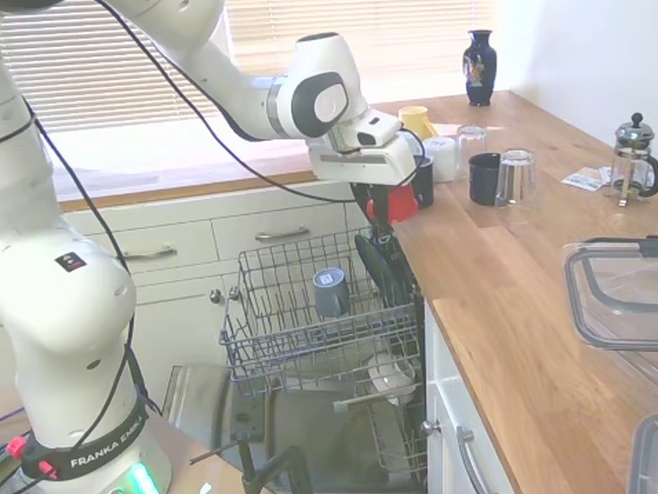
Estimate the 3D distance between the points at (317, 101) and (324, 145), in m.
0.175
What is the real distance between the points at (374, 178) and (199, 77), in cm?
31.6
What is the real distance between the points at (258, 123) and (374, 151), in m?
0.185
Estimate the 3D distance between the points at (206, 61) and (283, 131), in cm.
13.9
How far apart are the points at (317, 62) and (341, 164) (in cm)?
20.4
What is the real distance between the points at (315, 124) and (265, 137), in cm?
10.0
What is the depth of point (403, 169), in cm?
85.2
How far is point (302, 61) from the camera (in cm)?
77.3
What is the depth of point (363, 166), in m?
0.895
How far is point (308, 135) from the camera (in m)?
0.767
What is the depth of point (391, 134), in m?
0.839
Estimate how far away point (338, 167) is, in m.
0.929
